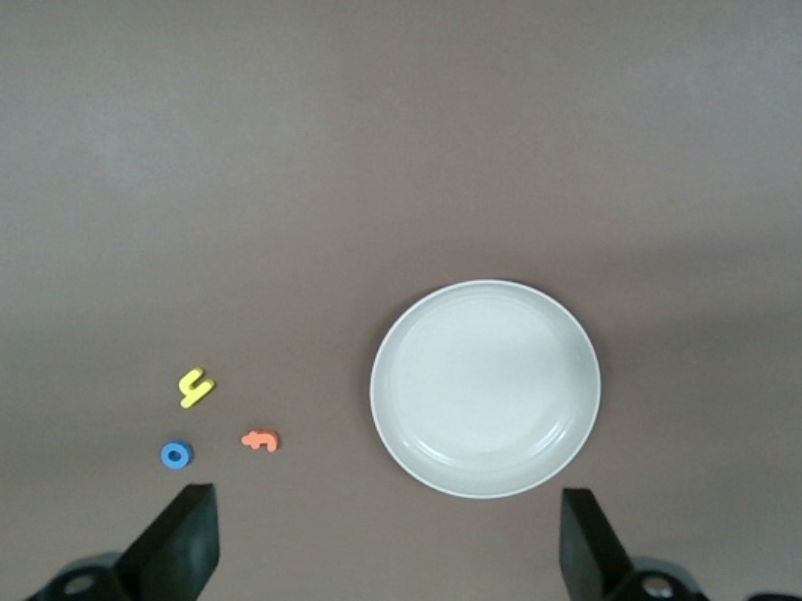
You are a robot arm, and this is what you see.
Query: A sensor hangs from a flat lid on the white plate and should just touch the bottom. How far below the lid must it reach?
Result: 1.7 cm
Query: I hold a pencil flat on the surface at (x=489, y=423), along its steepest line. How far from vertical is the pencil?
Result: 89 degrees
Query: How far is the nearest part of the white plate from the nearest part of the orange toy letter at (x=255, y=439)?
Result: 9.2 cm
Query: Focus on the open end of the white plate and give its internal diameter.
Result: 18.8 cm
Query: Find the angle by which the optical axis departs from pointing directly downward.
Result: 12 degrees
